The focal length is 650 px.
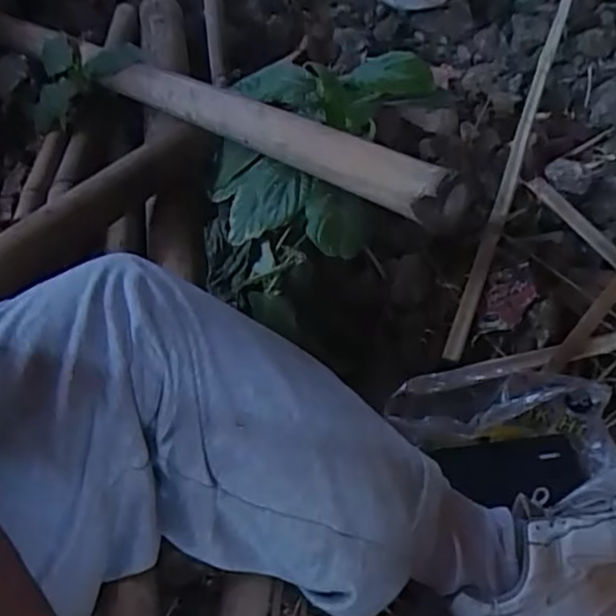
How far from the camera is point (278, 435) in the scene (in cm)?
55.4

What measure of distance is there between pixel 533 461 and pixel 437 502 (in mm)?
233

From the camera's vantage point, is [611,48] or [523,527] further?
[611,48]

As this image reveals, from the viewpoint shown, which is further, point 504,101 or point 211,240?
point 504,101

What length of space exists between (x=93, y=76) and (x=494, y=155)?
2.050ft

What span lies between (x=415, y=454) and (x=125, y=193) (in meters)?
0.48

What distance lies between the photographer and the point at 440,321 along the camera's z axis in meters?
0.85

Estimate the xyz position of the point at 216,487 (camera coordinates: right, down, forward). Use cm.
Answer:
(-7.8, 15.3, 55.2)

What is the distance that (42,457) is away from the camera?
0.47 metres

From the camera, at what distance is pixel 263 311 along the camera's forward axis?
0.68 meters

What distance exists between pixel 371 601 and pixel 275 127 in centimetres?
48.0

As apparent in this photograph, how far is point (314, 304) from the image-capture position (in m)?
0.77

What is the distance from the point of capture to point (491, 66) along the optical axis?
1138 millimetres

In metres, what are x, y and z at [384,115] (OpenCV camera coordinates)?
(0.123, -0.310, 1.049)

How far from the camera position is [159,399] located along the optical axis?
0.55 m

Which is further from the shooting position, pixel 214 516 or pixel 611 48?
pixel 611 48

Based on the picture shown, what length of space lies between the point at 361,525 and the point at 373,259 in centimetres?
42.3

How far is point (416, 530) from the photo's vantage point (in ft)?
1.88

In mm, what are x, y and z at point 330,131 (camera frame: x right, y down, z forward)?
(23, -182, 670)

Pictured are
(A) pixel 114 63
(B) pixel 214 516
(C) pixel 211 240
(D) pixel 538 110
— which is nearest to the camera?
(B) pixel 214 516

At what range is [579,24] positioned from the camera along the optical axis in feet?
3.67

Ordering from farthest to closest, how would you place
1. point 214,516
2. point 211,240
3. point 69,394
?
point 211,240
point 214,516
point 69,394

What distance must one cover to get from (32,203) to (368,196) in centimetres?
44.6
